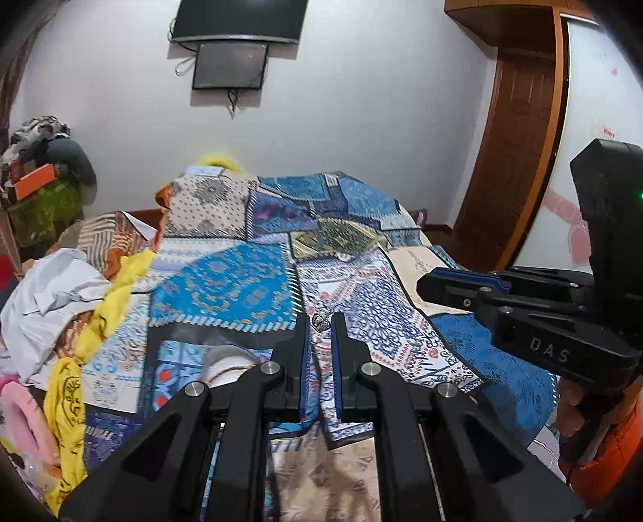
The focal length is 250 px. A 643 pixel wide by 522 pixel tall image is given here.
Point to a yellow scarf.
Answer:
[108, 301]

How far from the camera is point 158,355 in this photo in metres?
0.229

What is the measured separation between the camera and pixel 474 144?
176.0cm

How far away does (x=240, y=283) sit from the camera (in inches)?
14.16

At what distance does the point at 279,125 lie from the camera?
4.274 feet

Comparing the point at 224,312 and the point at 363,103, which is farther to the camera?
the point at 363,103

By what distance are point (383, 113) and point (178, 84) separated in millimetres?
1307

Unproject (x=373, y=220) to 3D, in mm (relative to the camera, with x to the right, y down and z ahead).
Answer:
(157, -118, 743)

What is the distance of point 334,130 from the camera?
4.654 ft

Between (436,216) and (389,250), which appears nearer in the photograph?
(389,250)

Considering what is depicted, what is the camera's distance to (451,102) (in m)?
1.489

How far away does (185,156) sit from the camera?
1207 mm

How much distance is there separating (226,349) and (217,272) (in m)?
0.164

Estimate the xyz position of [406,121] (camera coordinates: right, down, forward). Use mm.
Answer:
(607, -989, 1506)

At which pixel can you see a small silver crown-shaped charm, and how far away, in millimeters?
(320, 321), 333 millimeters

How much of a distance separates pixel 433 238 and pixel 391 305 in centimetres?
202.4

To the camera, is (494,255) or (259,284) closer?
(259,284)

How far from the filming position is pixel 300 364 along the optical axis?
0.083 m

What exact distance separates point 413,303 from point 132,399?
1.330ft
